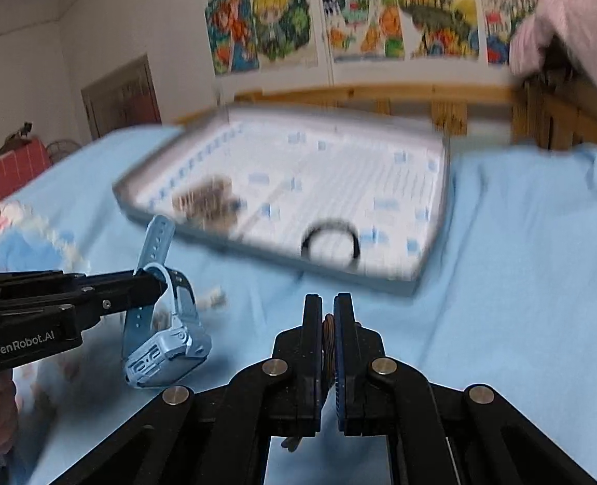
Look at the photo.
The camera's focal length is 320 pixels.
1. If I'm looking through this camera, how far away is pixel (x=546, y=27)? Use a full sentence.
Seen from the camera, pixel (x=546, y=27) lies at a depth of 30.6 cm.
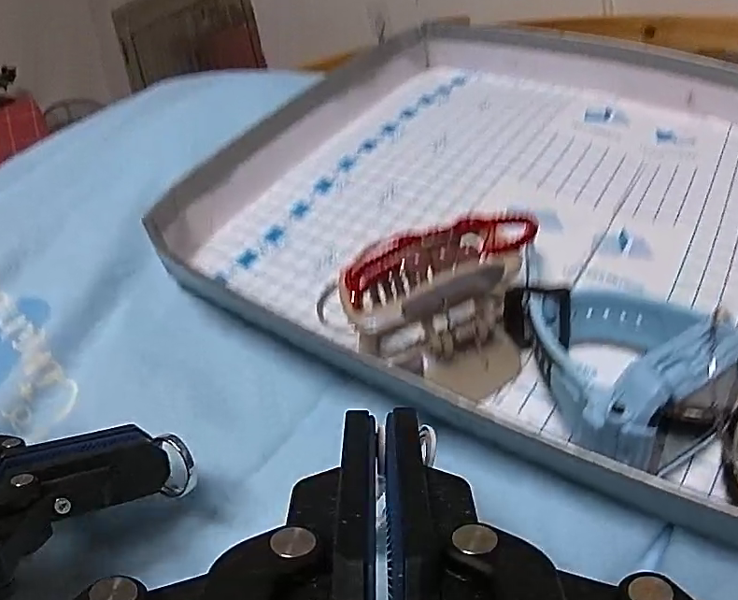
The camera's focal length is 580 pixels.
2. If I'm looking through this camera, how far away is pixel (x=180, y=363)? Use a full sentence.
Seen from the camera, pixel (x=180, y=363) lies at a depth of 24.4 cm.
